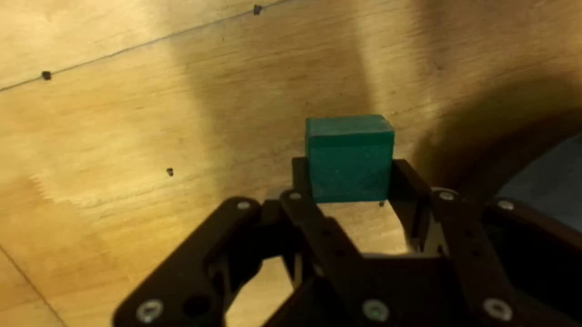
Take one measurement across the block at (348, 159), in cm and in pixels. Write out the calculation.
Physical span ≈ 3.9 cm
Endpoints: (307, 160), (392, 158)
Apparent span = sqrt((392 - 307)^2 + (160 - 158)^2) = 85 px
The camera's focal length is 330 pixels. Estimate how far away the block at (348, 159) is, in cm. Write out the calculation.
Distance = focal length * physical span / apparent span = 330 * 3.9 / 85 = 15.1 cm
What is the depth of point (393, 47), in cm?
18.6
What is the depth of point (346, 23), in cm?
18.1
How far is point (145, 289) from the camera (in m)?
0.080
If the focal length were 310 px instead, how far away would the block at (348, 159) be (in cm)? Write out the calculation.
Distance = focal length * physical span / apparent span = 310 * 3.9 / 85 = 14.2 cm
